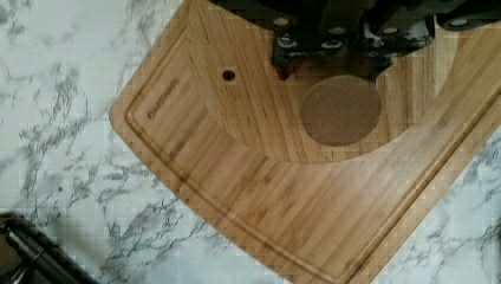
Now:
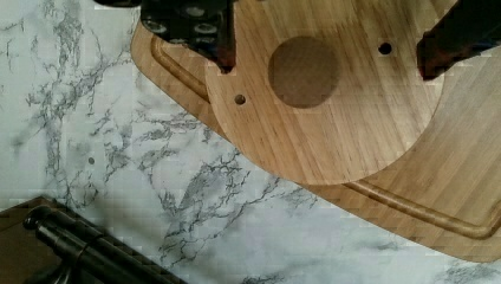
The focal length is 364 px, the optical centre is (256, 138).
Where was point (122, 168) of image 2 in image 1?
[83, 198]
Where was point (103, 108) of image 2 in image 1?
[79, 150]
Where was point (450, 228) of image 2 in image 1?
[317, 276]
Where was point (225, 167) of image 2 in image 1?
[164, 209]
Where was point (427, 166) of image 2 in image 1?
[304, 227]
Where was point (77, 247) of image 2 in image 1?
[36, 252]
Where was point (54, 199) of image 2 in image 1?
[22, 216]
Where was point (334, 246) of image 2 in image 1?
[237, 283]
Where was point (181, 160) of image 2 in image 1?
[131, 198]
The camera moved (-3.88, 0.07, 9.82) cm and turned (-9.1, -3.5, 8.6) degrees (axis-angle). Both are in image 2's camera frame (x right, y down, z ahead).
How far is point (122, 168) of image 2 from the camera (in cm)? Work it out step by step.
Same point in image 1: (83, 198)
Lens distortion: small
With the camera's turn undone = (83, 198) rotated by (9.1, 3.5, -8.6) degrees = (118, 161)
Disparity in y = 161 − 168 = -7 px, too small to triangulate
Depth by eye ≈ 31.3 cm
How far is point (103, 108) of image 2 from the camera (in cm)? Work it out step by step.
Same point in image 1: (79, 150)
Lens distortion: small
With the camera's turn undone = (79, 150) rotated by (9.1, 3.5, -8.6) degrees = (105, 117)
Disparity in y = 117 − 108 = 9 px, too small to triangulate
Depth by eye ≈ 30.6 cm
